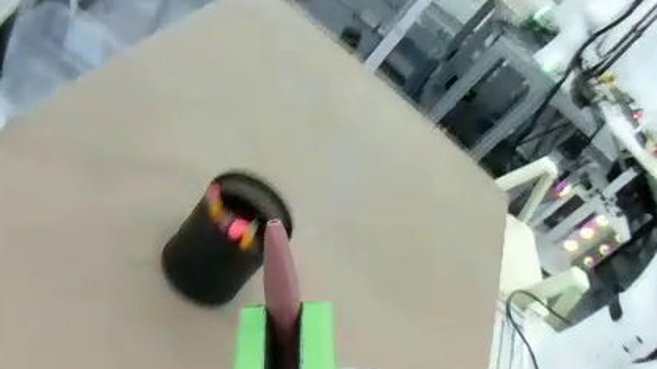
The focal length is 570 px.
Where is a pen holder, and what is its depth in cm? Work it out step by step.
Location: (211, 255)
Edges: (178, 289), (269, 187)
Size in pixels = sqrt((269 - 178)^2 + (289 - 187)^2) = 137 px
True size ≈ 12.3 cm
Distance from the camera = focal length * true size / size in pixels = 570 * 12.3 / 137 = 51.2 cm
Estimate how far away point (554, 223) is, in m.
2.687
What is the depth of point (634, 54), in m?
2.459
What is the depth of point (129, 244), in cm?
50.9
